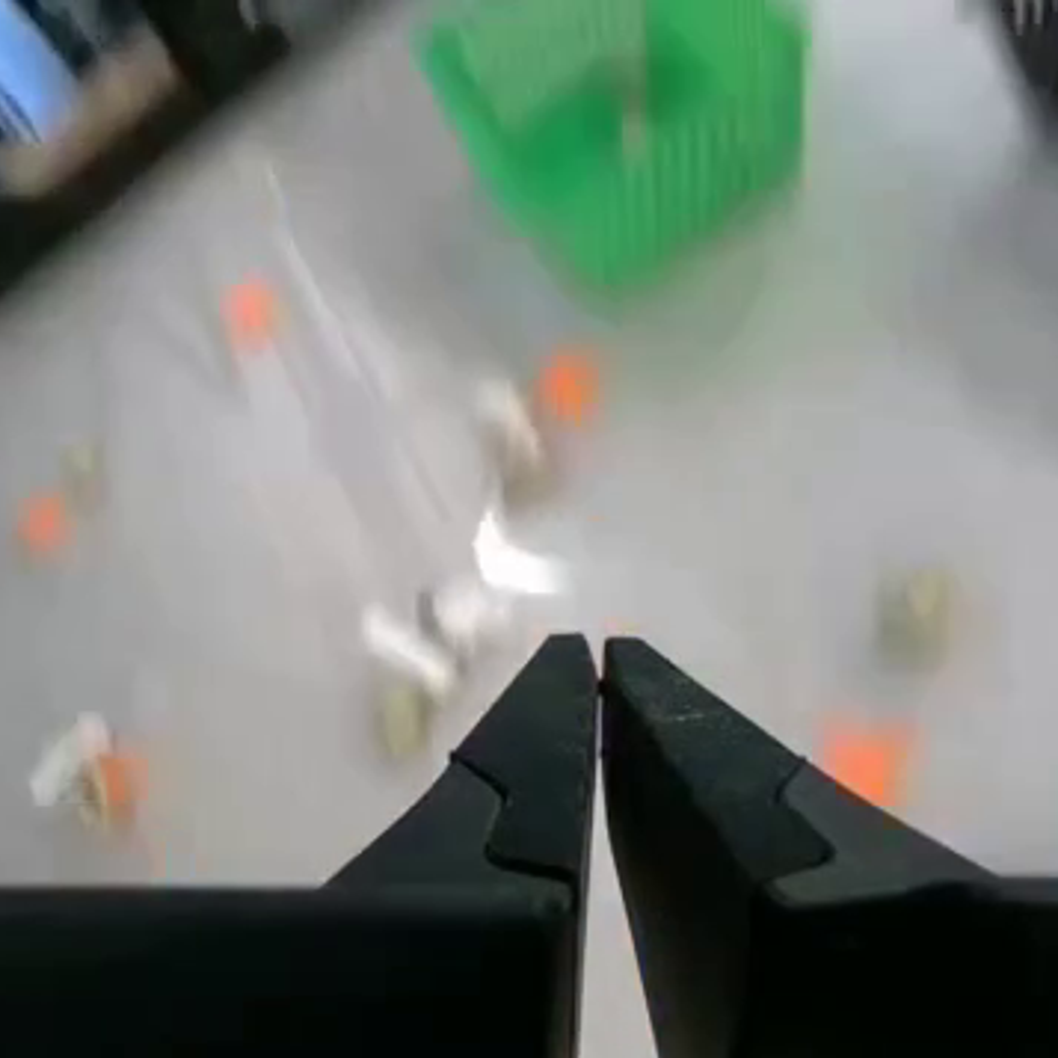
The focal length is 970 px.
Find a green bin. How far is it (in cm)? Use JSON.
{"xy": [614, 111], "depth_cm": 40.2}
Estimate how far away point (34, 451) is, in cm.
48.4
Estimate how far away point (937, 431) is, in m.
0.276
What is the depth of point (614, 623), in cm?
29.3
